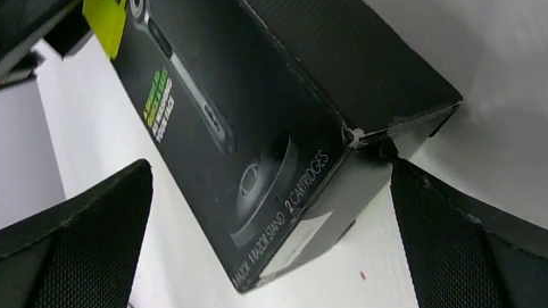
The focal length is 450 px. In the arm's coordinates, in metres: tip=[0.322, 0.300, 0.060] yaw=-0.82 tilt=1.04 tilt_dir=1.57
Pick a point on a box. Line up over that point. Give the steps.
Box: pixel (268, 84)
Spot straight below the gripper: (269, 169)
Error right in the picture ≈ 0.006 m
Error up in the picture ≈ 0.031 m
Picture right, in the arm's axes = (cos(yaw), sin(yaw)) = (cos(-0.82), sin(-0.82)) = (0.682, -0.731)
Picture up, in the arm's axes = (-sin(yaw), cos(yaw)) = (0.731, 0.682)
Move = error right * picture right + error up * picture up = 0.006 * (0.682, -0.731) + 0.031 * (0.731, 0.682) = (0.027, 0.017) m
New position = tip + move = (0.322, 0.300) + (0.027, 0.017) = (0.349, 0.317) m
Length of the move = sqrt(0.027^2 + 0.017^2) = 0.032 m
Already lined up (within 0.02 m)? 0.032 >= 0.02, so no
